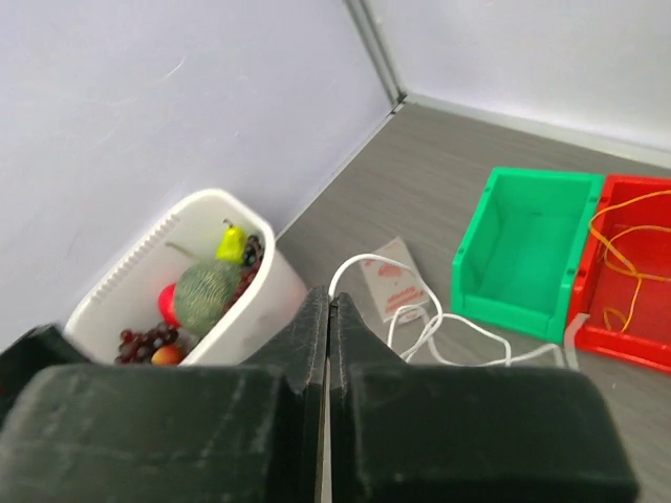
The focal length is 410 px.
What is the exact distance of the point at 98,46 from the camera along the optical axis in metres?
0.511

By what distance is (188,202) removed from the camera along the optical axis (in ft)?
2.120

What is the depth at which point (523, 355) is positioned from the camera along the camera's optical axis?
444 millimetres

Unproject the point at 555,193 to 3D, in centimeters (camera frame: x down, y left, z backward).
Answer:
(-6.7, -25.4, -47.5)

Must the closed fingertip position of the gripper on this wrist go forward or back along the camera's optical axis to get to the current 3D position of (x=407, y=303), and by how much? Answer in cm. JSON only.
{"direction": "forward", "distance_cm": 36.5}

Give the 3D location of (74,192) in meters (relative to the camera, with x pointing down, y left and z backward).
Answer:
(-0.082, 0.367, -0.570)

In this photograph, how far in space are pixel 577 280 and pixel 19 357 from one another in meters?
0.458

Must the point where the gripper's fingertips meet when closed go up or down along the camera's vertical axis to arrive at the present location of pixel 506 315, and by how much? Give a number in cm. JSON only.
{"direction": "down", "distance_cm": 5.1}

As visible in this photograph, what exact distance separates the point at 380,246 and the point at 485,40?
12.98 inches

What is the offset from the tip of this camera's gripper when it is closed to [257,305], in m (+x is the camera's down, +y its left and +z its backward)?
(0.048, 0.093, -0.347)

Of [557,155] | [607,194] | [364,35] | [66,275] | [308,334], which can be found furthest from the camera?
[364,35]

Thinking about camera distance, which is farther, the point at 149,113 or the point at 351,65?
the point at 351,65

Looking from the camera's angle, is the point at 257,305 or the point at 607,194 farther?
the point at 257,305

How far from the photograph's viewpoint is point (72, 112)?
0.526 m

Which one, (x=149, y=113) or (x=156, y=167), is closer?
(x=149, y=113)

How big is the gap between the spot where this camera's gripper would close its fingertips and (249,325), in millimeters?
380

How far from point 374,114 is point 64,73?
53.0cm

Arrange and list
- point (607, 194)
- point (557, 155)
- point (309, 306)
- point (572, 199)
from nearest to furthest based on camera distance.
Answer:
1. point (309, 306)
2. point (607, 194)
3. point (572, 199)
4. point (557, 155)

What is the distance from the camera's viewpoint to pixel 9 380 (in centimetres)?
26.4

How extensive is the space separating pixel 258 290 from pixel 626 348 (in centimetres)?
37.3

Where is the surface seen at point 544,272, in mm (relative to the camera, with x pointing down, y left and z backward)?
(26, -244, -481)

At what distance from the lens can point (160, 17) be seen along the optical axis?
0.537 metres

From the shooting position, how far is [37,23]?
469 millimetres

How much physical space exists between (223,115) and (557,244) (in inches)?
20.25

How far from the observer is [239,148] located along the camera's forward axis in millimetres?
688

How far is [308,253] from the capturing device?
677 millimetres

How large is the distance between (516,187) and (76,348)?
1.575ft
